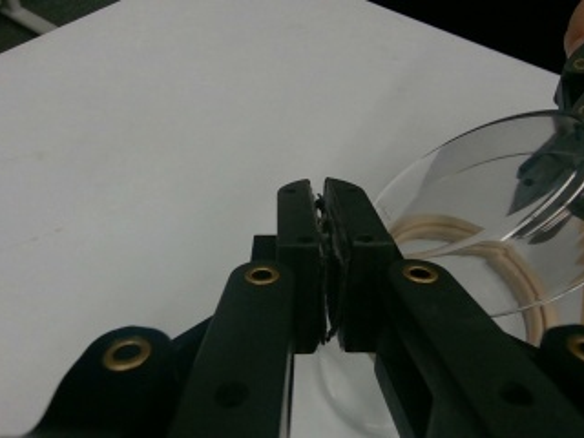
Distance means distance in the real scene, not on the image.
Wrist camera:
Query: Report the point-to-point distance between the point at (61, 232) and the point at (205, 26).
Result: ~11.3 in
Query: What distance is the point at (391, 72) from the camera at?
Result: ~16.6 in
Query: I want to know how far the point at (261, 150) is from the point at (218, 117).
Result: ~2.1 in
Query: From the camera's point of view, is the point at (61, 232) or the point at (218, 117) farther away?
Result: the point at (218, 117)
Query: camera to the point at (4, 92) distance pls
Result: ~12.6 in
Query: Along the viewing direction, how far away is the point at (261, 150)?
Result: ~12.7 in
